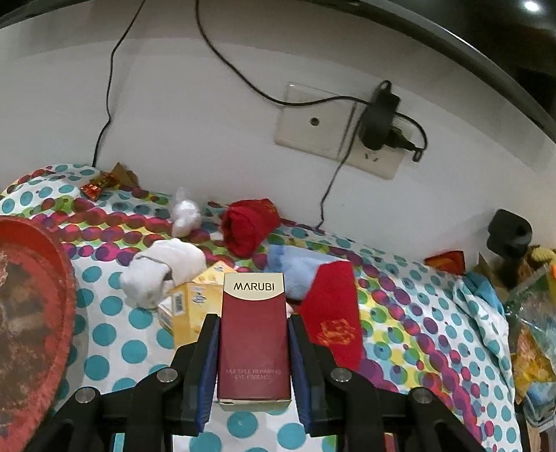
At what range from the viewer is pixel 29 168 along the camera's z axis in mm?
397

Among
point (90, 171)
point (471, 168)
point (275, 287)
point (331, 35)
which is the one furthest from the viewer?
point (90, 171)

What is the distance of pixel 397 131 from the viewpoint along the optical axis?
320 millimetres

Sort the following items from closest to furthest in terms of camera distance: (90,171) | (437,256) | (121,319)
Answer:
(121,319) → (90,171) → (437,256)

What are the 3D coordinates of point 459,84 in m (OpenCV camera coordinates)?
(0.250, -0.198, 0.280)

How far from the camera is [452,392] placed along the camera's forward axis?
232 mm

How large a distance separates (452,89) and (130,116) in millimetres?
459

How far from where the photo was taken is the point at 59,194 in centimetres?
30.6

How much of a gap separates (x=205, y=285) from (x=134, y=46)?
0.345 m

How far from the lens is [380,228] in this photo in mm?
417

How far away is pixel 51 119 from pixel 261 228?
43.0 cm

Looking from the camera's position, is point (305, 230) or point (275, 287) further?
point (305, 230)

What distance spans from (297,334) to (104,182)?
40.0cm

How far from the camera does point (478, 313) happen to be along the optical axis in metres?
0.325

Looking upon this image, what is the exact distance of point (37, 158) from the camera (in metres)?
0.385

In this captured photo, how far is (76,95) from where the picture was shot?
1.058ft

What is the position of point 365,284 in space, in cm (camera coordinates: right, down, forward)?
(11.8, 7.7, 35.3)

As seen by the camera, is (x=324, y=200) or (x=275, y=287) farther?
(x=324, y=200)

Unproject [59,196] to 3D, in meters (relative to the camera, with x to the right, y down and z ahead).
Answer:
(-0.312, -0.052, 0.305)

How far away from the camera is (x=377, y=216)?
0.405 metres

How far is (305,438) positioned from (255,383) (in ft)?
0.473

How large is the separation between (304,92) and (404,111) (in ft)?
0.441

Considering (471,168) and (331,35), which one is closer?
(331,35)
